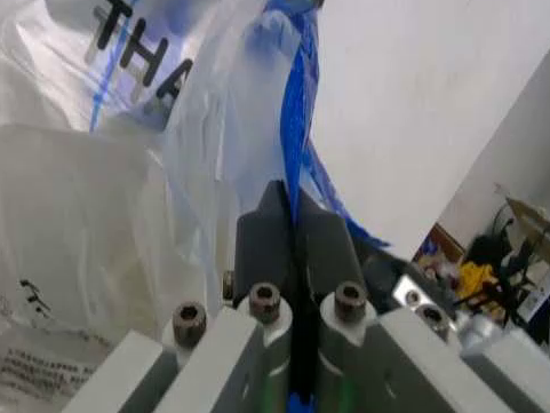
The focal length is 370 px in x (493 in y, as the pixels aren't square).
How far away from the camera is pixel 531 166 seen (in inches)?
152.50

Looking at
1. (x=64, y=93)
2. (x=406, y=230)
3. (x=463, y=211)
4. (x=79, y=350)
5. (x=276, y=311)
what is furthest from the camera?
(x=463, y=211)

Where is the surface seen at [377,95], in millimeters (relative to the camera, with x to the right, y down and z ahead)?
(121, -98, 444)

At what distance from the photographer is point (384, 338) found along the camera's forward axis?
2.94 inches

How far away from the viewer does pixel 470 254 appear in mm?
4089

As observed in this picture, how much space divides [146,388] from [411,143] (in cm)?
51.2

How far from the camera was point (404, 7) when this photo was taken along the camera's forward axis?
0.405 m

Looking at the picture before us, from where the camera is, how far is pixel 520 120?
137.95 inches

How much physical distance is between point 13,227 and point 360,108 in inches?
13.97

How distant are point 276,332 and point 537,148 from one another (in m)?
4.612

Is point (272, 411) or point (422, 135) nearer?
point (272, 411)

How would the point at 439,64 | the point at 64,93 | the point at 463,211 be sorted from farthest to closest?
the point at 463,211 → the point at 439,64 → the point at 64,93

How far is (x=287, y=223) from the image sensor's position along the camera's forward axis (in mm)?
113

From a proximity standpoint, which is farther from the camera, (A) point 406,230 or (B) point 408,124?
(A) point 406,230

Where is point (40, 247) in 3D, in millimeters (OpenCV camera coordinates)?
(-156, 21, 235)

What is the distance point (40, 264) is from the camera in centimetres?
23.8

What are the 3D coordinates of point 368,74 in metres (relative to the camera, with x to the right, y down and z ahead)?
(0.105, -0.110, 0.420)

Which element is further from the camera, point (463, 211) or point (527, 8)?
point (463, 211)

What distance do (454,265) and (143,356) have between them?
4.480m

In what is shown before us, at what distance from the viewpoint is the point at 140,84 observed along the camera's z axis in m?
0.247

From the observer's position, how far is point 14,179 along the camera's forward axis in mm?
222

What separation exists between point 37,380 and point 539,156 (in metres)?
4.671
